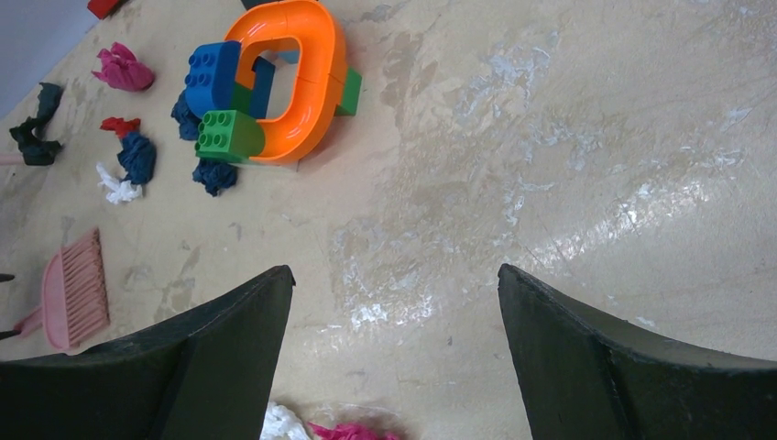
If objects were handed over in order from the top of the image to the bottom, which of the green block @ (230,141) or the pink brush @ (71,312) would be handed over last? The pink brush
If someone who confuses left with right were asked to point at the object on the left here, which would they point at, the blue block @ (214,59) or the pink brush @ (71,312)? The blue block
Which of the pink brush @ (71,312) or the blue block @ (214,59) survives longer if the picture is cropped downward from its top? The pink brush
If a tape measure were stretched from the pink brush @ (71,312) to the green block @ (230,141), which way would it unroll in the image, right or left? Right
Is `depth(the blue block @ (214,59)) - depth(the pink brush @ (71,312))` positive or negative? Negative
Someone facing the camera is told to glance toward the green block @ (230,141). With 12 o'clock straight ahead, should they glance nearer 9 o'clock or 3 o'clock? 3 o'clock
